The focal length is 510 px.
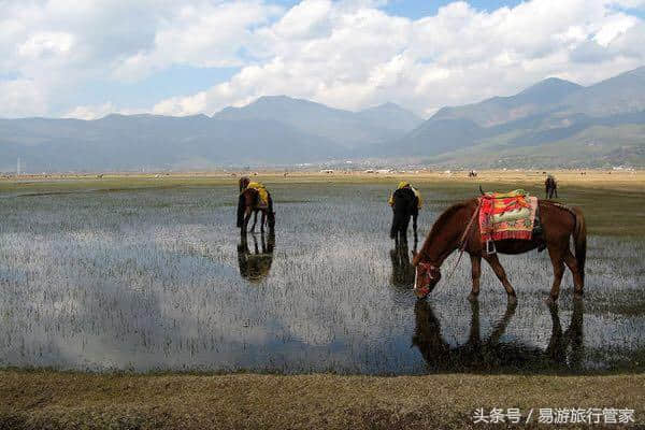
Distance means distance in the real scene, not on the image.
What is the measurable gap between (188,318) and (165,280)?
12.0 feet

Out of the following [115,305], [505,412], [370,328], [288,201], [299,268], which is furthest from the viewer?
[288,201]

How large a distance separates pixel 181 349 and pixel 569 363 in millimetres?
6495

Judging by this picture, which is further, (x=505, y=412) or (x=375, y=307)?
(x=375, y=307)

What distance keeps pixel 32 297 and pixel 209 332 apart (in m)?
5.54

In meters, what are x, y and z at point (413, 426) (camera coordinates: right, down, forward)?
(1.06, 2.46, 5.94)

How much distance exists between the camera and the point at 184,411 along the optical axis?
634 centimetres

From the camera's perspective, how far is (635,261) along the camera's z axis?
15.6m

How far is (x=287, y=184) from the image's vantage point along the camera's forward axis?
7788 cm

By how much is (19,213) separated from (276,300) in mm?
27296

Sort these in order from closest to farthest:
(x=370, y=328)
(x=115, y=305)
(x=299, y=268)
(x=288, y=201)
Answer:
1. (x=370, y=328)
2. (x=115, y=305)
3. (x=299, y=268)
4. (x=288, y=201)

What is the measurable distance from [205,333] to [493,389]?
547 cm

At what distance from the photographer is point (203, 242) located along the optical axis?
20234 mm

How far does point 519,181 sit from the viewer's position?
244 feet

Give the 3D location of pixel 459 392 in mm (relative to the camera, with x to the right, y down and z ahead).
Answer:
(1784, 2315, 6629)

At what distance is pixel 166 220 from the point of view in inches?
1075

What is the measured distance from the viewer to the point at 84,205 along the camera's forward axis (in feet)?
123

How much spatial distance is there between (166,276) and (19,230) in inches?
544

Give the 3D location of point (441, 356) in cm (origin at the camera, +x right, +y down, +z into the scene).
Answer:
(198, 236, 850)

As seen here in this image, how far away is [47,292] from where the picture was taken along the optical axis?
42.1 feet

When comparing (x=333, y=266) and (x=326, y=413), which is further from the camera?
(x=333, y=266)

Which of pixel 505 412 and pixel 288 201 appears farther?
pixel 288 201

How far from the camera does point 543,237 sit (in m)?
11.2
